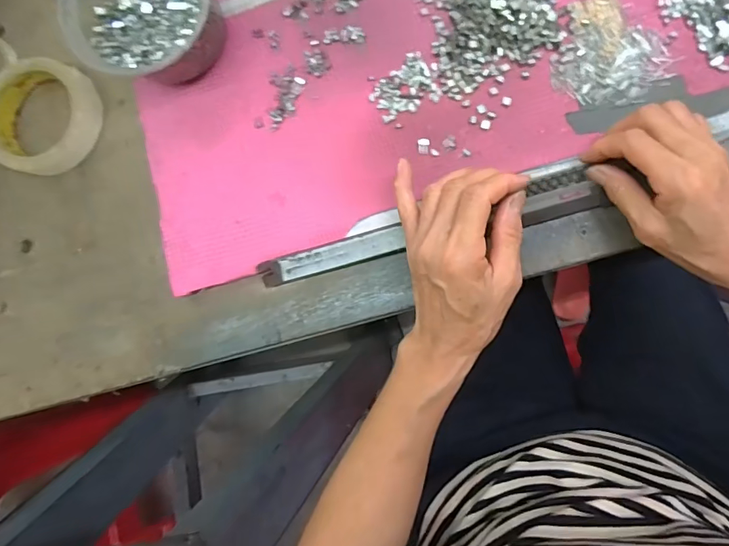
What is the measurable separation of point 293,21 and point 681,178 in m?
0.323

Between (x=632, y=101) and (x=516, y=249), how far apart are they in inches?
6.00

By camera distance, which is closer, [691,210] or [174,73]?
[691,210]

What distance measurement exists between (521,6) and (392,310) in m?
0.255

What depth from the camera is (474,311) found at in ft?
0.960

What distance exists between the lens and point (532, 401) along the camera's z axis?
51.4cm

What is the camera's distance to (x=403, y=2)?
1.193ft

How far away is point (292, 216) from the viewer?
38.6 centimetres

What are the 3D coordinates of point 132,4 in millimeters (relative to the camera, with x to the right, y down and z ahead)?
(-183, -217, 390)

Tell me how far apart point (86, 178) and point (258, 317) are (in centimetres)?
20.8

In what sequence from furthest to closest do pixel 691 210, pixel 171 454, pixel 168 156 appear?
pixel 171 454
pixel 168 156
pixel 691 210

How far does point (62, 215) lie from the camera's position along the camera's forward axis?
1.481ft

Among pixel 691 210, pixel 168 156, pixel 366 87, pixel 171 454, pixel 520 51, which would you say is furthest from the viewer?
pixel 171 454

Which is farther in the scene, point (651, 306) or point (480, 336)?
point (651, 306)

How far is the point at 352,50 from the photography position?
377mm

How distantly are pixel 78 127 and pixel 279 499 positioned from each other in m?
0.480

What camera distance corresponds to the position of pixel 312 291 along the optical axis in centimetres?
39.2

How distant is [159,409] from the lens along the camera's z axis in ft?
3.050

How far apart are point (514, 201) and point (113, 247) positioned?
340mm

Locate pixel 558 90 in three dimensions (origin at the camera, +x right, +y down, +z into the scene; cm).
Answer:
(15.0, -14.2, 33.3)

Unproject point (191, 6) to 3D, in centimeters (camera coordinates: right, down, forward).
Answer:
(-13.1, -20.7, 36.9)

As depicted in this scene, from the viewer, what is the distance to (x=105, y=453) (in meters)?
0.772
